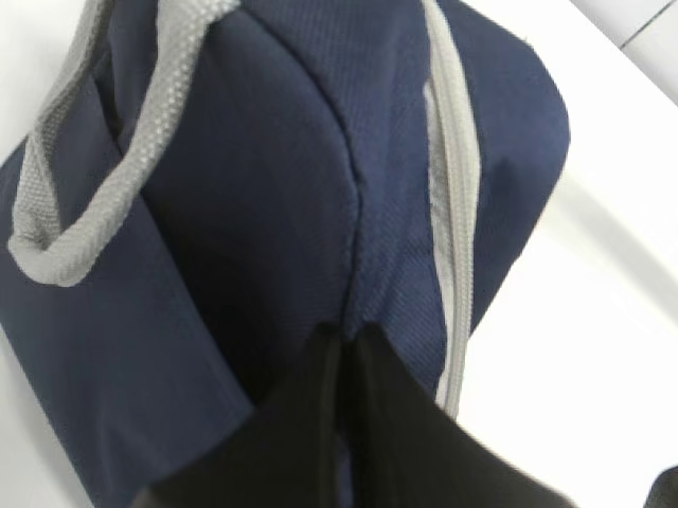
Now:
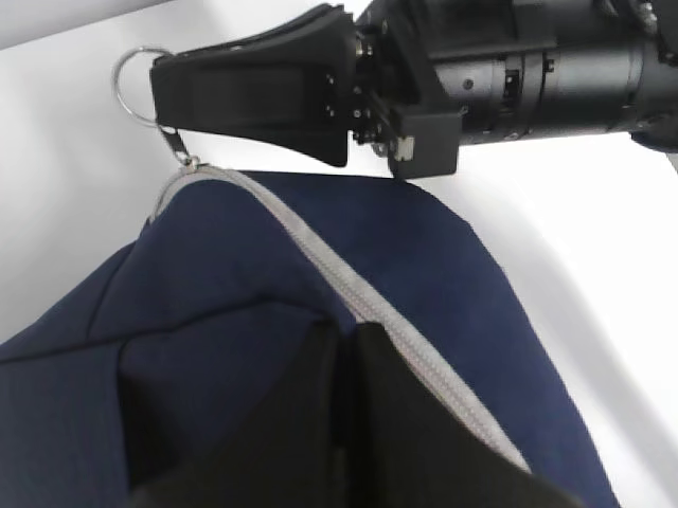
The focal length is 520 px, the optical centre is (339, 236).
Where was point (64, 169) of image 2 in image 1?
[58, 52]
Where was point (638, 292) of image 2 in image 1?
[639, 174]
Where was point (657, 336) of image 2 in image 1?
[668, 213]
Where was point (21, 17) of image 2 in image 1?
out of view
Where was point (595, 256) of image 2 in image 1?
[588, 142]
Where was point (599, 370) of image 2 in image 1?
[611, 239]
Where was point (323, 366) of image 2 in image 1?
on the gripper
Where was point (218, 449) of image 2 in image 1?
on the gripper
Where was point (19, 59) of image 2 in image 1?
out of view
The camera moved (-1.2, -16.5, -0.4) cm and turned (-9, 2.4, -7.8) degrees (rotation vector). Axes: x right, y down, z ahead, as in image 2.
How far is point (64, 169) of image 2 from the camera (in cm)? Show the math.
In image 1: (58, 52)
Lens distortion: small
With the camera's turn undone = (58, 52) rotated by (9, -2.4, 7.8) degrees = (42, -95)
Parallax in y = -95 - 169 = -264 px
Pixels from centre = -95 - 236 = -331 px
Depth = (focal length · move down - pixels from centre · move ahead) / parallax = (520 · (-16.5) - (-331) · (-0.4)) / (-264) = (-8580 - 132.4) / (-264) = -8712.4 / (-264) = 33.0 cm
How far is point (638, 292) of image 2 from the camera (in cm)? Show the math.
In image 1: (639, 174)
Lens distortion: small
With the camera's turn undone = (639, 174) rotated by (9, -2.4, 7.8) degrees = (629, 132)
Parallax in y = 132 - 292 = -160 px
Pixels from centre = 132 - 236 = -104 px
Depth = (focal length · move down - pixels from centre · move ahead) / parallax = (520 · (-16.5) - (-104) · (-0.4)) / (-160) = (-8580 - 41.6) / (-160) = -8621.6 / (-160) = 53.9 cm
